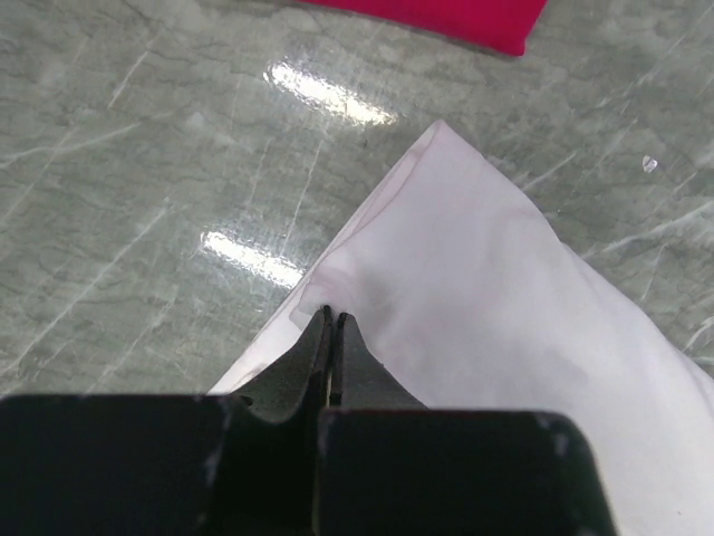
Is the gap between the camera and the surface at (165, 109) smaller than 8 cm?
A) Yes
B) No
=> B
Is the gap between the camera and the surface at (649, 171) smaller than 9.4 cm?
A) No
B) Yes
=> A
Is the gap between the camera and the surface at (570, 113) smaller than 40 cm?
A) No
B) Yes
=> B
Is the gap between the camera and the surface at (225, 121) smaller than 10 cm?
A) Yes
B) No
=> B
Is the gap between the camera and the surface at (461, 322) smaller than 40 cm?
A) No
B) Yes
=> B
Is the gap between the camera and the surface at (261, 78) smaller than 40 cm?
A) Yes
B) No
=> A
